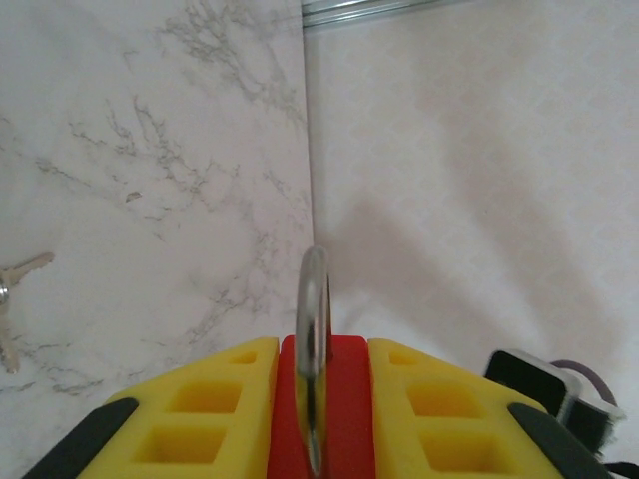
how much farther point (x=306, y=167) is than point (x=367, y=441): 22.0 inches.
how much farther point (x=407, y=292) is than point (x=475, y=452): 23.4 inches.
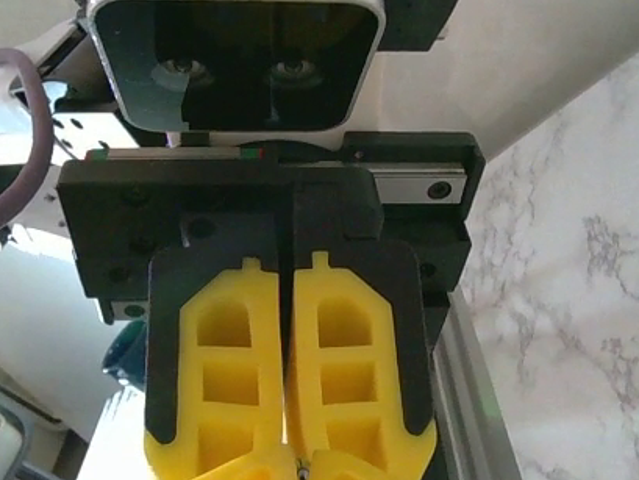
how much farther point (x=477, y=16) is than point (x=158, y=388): 20.0 inches.
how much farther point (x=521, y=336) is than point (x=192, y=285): 12.7 inches.
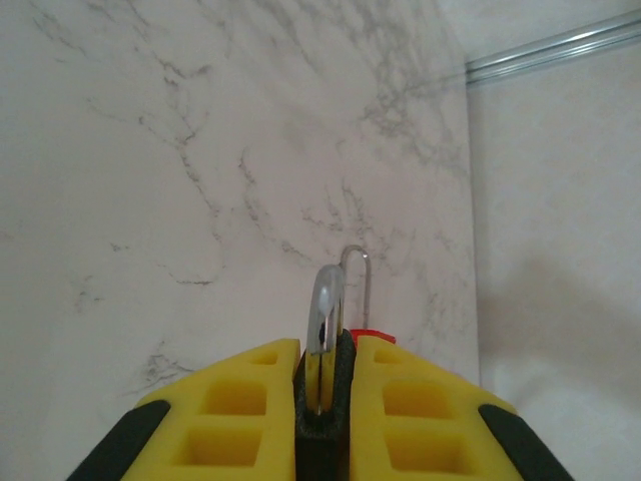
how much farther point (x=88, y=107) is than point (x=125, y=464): 3.4 inches.
